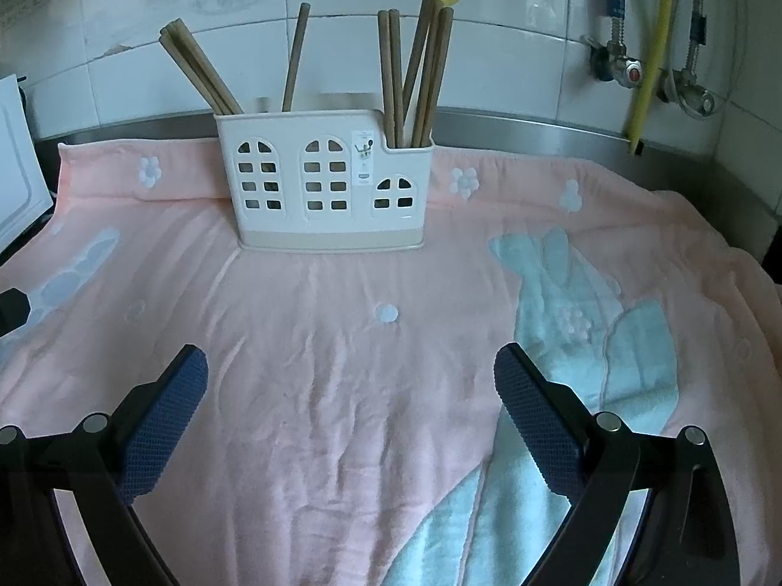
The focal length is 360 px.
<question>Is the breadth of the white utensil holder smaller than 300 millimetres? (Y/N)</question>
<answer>Y</answer>
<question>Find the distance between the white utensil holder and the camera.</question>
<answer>That's 319 millimetres.</answer>
